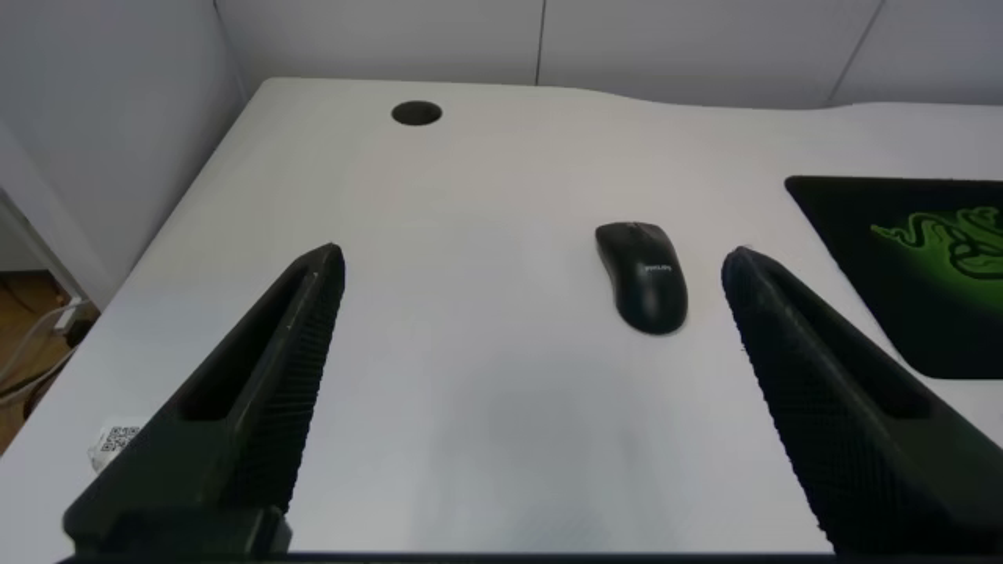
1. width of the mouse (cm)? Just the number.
5.2
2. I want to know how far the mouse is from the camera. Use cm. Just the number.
38.0
